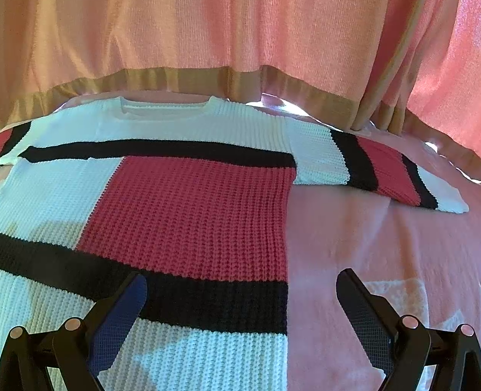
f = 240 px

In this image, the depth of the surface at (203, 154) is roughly 31.7 centimetres.
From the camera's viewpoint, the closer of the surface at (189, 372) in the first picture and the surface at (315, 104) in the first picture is the surface at (189, 372) in the first picture.
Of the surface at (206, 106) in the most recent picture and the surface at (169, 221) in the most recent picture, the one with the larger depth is the surface at (206, 106) in the most recent picture.
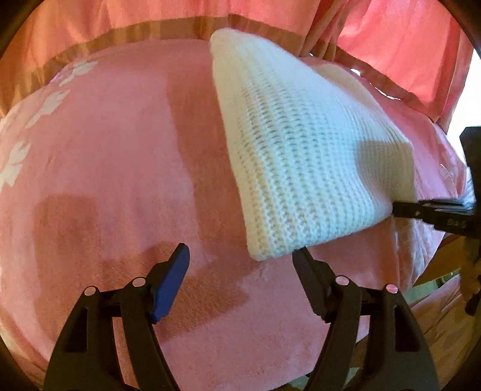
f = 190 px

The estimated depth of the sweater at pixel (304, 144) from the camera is 10.7 centimetres.
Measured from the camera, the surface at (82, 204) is 11.8 centimetres away.
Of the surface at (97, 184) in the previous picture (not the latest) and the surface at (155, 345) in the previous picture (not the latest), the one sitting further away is the surface at (97, 184) in the previous picture (not the latest).
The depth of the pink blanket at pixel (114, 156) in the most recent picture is 14.4 centimetres.
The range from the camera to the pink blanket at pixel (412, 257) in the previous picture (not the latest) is 22.6 centimetres.
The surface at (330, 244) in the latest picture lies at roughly 15.2 centimetres from the camera.
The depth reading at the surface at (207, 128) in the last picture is 17.9 centimetres.
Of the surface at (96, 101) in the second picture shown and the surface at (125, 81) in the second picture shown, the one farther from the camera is the surface at (125, 81) in the second picture shown.
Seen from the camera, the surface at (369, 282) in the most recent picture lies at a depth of 13.9 centimetres.
